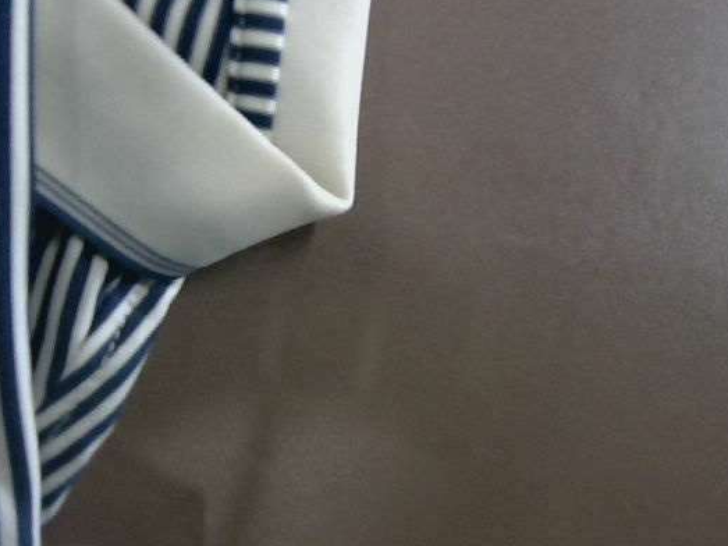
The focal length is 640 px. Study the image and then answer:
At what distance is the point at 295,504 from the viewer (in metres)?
0.17

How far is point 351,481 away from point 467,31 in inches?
4.79

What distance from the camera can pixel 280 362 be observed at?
0.16 metres

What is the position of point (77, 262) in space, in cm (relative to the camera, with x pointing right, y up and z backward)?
(-5.8, 0.2, -13.3)

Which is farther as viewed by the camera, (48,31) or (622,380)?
(622,380)

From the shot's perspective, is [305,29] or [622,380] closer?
[305,29]

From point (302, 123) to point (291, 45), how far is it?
0.054 feet

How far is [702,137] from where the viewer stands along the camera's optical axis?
7.72 inches

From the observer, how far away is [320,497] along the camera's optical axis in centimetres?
17.0

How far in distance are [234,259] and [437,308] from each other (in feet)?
0.18

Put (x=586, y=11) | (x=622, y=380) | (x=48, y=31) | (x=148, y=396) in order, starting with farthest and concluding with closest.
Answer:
(x=622, y=380), (x=586, y=11), (x=148, y=396), (x=48, y=31)

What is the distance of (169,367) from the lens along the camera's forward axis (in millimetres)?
151

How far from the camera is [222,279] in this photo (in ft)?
0.50

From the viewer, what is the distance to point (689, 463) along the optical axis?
216 mm

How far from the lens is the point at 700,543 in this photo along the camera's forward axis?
0.22m

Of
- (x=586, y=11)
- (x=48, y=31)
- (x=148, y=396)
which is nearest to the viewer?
(x=48, y=31)

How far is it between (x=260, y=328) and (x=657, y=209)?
12.6 cm

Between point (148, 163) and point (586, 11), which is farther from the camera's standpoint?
point (586, 11)

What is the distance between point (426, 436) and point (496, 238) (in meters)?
0.06

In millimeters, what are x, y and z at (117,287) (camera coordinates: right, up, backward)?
(-52, -3, -139)

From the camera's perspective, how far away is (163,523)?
0.16 m

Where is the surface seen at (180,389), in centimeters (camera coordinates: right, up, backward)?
(-4.3, -2.7, -15.3)

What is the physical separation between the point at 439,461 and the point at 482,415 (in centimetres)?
1.8
